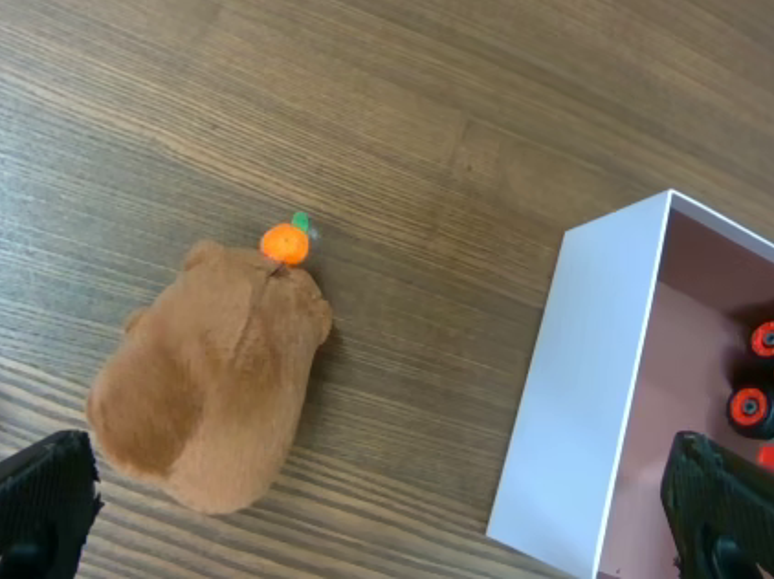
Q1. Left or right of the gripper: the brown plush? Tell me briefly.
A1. Left, judging by the image.

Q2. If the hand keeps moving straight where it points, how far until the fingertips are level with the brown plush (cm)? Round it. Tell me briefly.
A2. 11 cm more.

